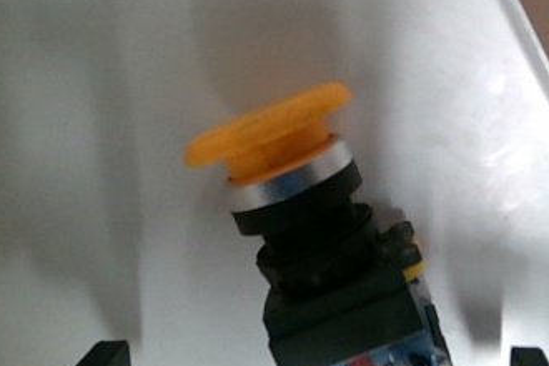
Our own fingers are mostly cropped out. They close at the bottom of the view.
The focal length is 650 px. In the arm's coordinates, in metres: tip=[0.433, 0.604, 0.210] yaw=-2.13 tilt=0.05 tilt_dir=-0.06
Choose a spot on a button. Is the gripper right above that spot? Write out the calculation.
Button: at (323, 283)
Where the gripper would land: (326, 361)
Error right in the picture ~ 0.002 m
Error up in the picture ~ 0.026 m
Picture right, in the arm's axes = (cos(yaw), sin(yaw)) = (cos(-2.13), sin(-2.13)) = (-0.531, -0.848)
Picture up, in the arm's axes = (-sin(yaw), cos(yaw)) = (0.848, -0.531)
Move = error right * picture right + error up * picture up = 0.002 * (-0.531, -0.848) + 0.026 * (0.848, -0.531) = (0.021, -0.016) m
Target = tip + move = (0.433, 0.604) + (0.021, -0.016) = (0.454, 0.588) m
Distance to move = sqrt(0.021**2 + (-0.016)**2) = 0.026 m
Lined up (within 0.02 m)? 0.026 >= 0.02, so no
